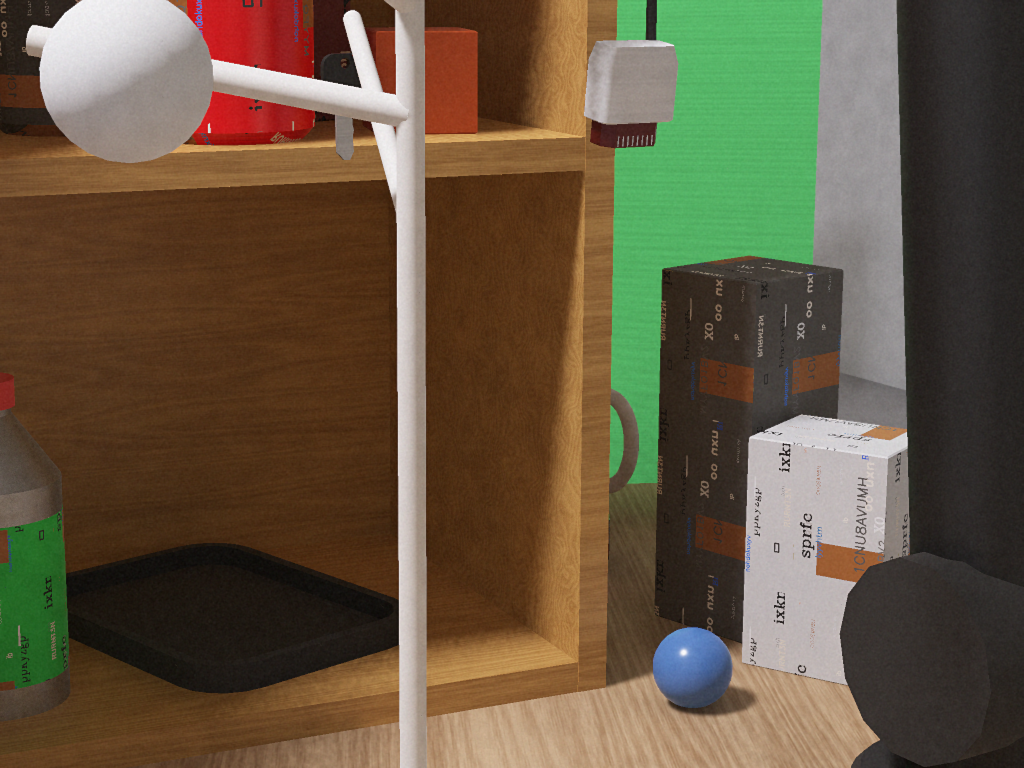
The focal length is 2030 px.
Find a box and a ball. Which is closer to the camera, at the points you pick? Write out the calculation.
Box: pixel (722, 395), depth ≈ 108.8 cm
Ball: pixel (126, 78), depth ≈ 48.7 cm
Compare the depths: 48.7 < 108.8
Closer: ball
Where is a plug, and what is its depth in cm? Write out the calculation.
Pixel: (630, 91)
Edges: (626, 147), (635, 40)
Size in pixels = √((635 - 626)² + (147 - 40)²) = 107 px
Actual size ≈ 3.6 cm
Depth = focal length · actual size / size in pixels = 2030 · 3.6 / 107 = 68.3 cm
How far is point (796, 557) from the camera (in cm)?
104.3
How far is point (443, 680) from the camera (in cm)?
100.0
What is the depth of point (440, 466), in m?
1.168
